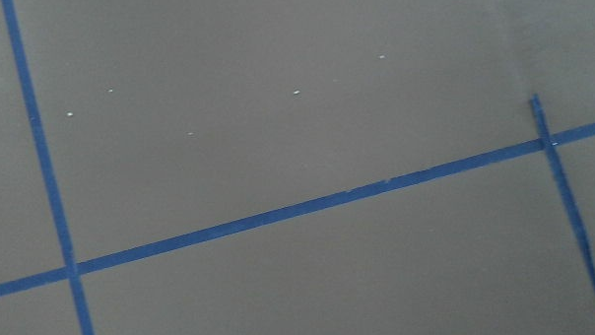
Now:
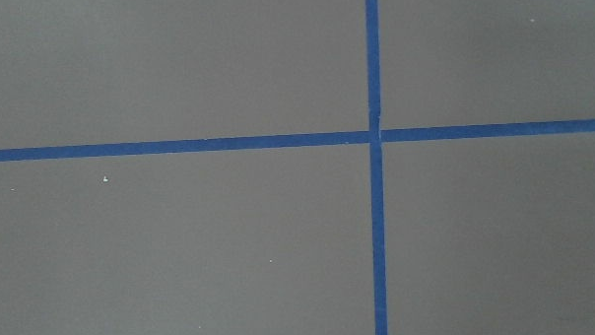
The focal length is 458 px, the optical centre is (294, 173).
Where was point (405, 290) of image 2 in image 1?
out of view
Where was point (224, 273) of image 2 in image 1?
out of view
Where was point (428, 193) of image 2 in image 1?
[133, 314]
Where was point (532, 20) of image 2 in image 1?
[196, 132]
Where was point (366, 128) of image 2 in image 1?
[62, 265]
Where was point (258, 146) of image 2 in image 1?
out of view
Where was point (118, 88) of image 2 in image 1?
out of view
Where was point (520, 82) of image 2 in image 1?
[197, 190]
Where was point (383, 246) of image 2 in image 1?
out of view
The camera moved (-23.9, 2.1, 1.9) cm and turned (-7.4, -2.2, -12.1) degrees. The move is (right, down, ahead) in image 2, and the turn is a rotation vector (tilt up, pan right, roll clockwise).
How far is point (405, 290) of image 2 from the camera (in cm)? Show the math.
Same point in image 1: out of view, so can't triangulate
Estimated depth ≈ 37.0 cm
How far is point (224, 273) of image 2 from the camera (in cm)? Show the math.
Same point in image 1: out of view, so can't triangulate
Estimated depth ≈ 37.9 cm
